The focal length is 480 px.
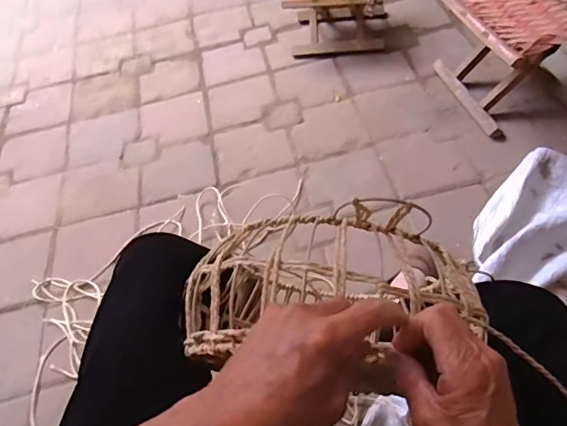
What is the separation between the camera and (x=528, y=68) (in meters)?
1.130

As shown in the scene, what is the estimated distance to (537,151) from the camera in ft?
3.585

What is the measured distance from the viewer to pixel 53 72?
167.5 cm

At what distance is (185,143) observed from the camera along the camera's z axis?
4.459ft

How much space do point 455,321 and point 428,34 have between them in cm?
140.2

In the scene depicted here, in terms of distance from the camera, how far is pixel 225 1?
1.796m

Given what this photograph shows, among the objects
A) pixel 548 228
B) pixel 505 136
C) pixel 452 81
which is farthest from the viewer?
pixel 452 81

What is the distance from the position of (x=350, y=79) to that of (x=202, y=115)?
17.61 inches

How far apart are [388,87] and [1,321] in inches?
44.47

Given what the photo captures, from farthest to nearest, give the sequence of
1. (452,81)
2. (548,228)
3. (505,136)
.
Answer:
(452,81) > (505,136) > (548,228)

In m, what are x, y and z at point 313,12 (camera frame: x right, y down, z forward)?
(0.101, -0.634, 1.519)

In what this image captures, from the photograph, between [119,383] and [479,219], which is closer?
[119,383]

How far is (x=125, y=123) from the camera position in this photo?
1.459 meters

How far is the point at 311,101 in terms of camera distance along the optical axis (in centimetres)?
138.3

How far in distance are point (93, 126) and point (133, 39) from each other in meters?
0.442

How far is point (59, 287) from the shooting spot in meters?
1.108

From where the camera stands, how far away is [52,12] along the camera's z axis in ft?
6.356

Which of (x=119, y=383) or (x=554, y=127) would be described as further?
(x=554, y=127)

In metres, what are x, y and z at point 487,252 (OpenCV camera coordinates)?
(0.421, 0.082, 0.939)

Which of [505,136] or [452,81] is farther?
[452,81]

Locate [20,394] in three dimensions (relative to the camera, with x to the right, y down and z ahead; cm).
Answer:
(-49.9, 34.9, 95.4)

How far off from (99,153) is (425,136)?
35.37 inches

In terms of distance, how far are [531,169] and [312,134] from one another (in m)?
0.556
